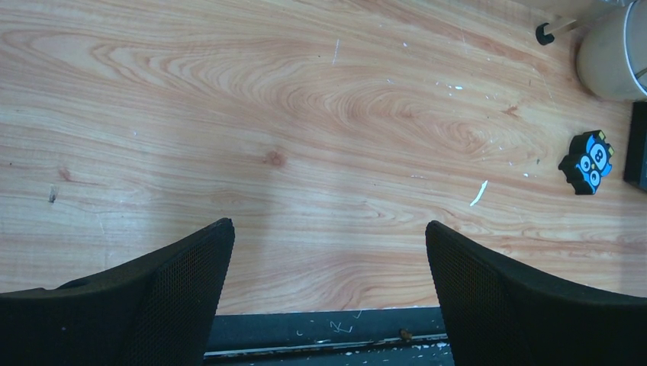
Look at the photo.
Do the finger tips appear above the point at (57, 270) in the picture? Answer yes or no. Yes
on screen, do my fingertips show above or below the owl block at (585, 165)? Below
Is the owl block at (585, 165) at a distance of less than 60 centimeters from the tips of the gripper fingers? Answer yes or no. Yes
